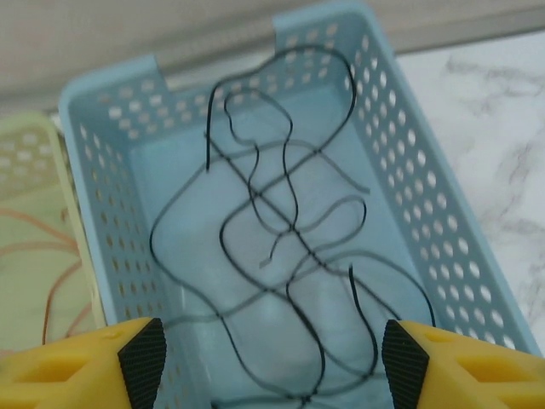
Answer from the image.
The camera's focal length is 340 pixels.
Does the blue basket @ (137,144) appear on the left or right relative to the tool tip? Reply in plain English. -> Should be left.
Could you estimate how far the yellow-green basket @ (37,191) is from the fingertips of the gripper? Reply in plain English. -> 266 millimetres, roughly.
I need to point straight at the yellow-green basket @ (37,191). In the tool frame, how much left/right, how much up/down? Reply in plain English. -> The gripper should go 193 millimetres left and 34 millimetres down.
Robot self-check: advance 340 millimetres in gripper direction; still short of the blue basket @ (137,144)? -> No
